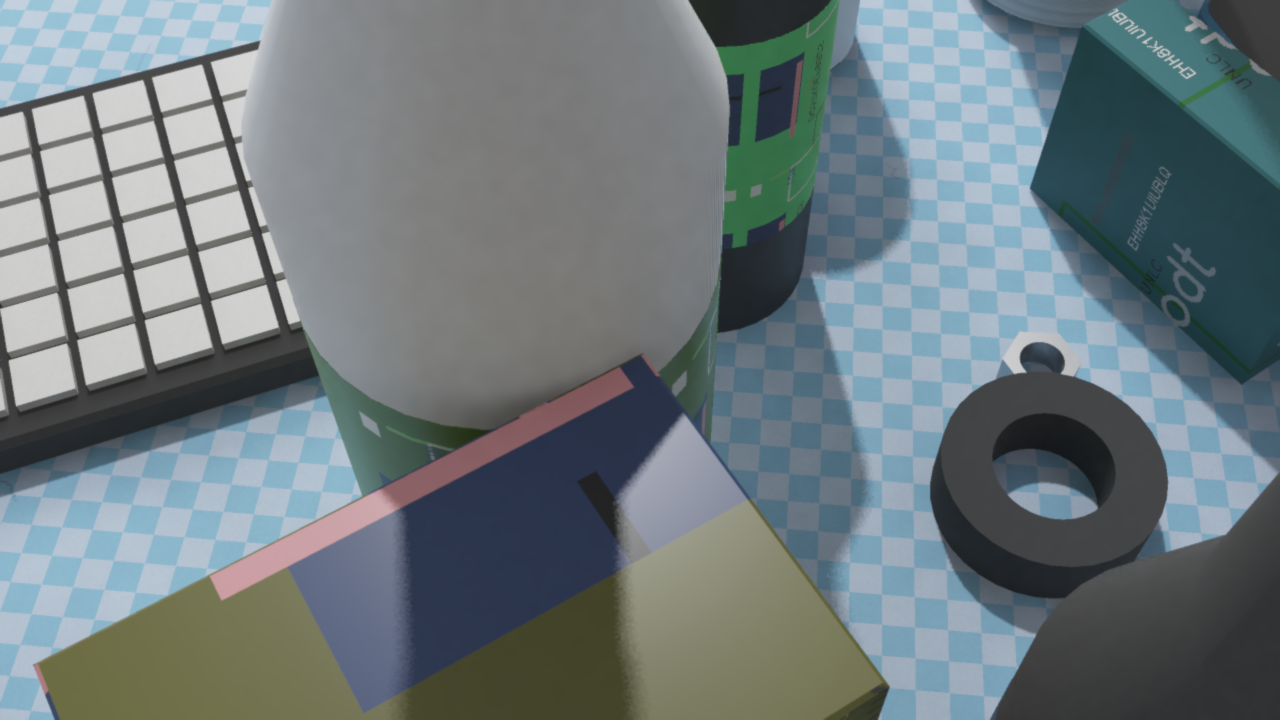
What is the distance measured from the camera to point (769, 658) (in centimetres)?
20.2

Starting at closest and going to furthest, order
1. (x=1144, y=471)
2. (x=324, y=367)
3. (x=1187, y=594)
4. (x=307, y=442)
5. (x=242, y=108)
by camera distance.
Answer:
(x=1187, y=594)
(x=324, y=367)
(x=1144, y=471)
(x=307, y=442)
(x=242, y=108)

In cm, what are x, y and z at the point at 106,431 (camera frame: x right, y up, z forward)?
(-14.9, -2.0, 40.4)

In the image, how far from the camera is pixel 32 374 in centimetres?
40.3

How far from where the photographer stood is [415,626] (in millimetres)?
205

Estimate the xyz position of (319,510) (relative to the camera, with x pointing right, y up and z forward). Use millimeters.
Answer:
(-88, -41, 397)

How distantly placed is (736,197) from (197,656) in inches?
8.37

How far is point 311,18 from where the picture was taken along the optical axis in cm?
19.3

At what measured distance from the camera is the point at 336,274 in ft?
0.69

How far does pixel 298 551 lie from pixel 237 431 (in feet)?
0.69

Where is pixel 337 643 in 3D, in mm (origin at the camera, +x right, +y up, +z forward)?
(-42, -40, 204)

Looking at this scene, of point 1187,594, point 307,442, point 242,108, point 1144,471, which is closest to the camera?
point 1187,594

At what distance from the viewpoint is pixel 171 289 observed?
1.373 ft

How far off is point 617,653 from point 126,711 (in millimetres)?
68

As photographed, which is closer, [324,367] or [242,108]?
[324,367]

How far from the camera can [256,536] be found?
393 mm

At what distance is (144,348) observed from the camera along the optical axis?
41.1 centimetres

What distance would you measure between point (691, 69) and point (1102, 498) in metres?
0.23

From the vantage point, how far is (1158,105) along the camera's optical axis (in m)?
0.39

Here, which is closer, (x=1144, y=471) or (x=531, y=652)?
(x=531, y=652)

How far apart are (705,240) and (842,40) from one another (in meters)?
0.26

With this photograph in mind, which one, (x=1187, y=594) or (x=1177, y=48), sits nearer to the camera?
(x=1187, y=594)

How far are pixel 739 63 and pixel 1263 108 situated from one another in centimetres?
14.7
